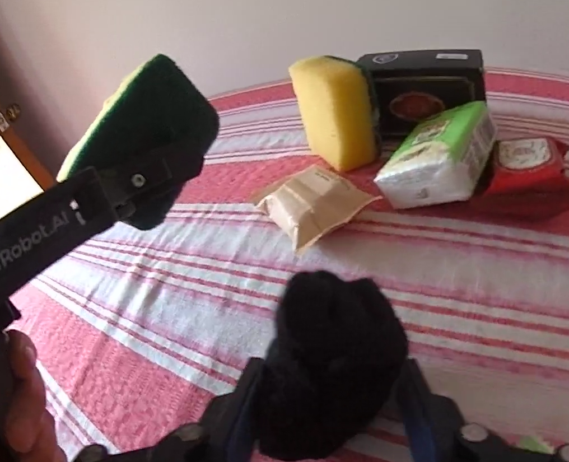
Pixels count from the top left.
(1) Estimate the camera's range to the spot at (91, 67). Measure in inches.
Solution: 22.1 in
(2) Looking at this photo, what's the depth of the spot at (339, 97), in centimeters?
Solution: 17.8 cm
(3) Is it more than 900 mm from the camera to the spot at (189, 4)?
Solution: no
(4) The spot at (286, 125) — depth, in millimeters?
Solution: 304 mm
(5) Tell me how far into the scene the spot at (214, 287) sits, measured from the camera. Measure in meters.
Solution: 0.187 m
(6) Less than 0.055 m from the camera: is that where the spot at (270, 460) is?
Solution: no
